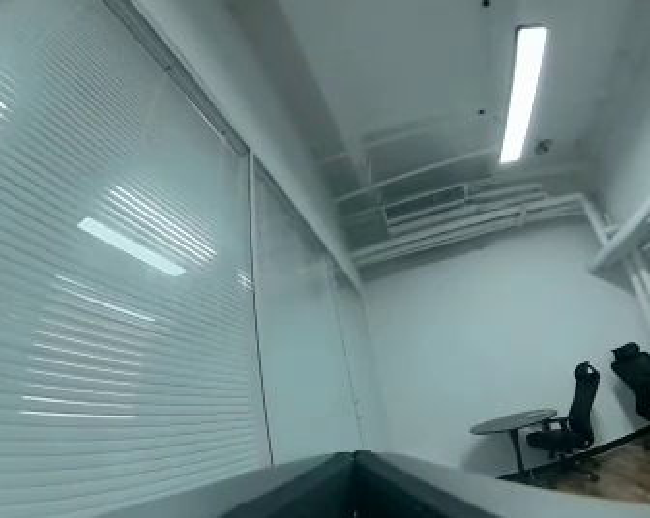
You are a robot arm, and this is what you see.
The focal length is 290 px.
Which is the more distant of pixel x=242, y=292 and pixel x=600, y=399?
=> pixel x=600, y=399
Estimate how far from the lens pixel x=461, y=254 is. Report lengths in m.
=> 3.05
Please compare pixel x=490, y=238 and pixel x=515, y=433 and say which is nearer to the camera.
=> pixel x=515, y=433
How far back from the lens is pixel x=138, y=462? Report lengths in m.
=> 0.41
